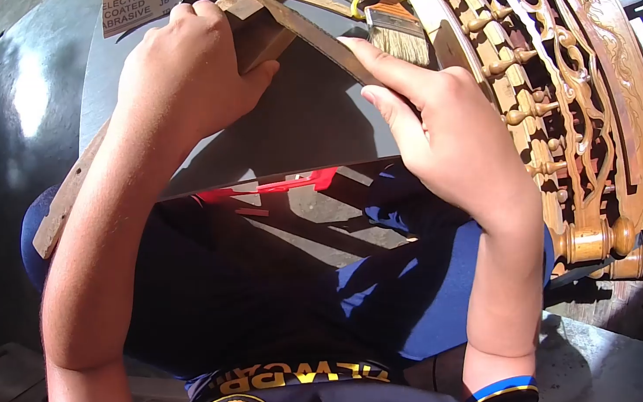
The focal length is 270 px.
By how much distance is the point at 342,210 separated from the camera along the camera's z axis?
28.11 inches

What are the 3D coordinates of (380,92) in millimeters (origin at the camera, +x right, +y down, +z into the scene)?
(42, -74, 172)

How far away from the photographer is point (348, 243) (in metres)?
0.706

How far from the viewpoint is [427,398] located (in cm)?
19.3

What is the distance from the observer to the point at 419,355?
34.9 cm

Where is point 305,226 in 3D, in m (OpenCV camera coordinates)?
(-0.041, 0.066, 0.693)

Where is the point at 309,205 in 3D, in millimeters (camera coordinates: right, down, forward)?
(-31, 11, 696)

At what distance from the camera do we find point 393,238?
0.723m

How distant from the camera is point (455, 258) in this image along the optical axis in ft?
1.060

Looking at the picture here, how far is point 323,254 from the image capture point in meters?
0.697

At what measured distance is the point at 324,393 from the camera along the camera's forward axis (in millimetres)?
204

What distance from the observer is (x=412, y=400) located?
19.2 centimetres
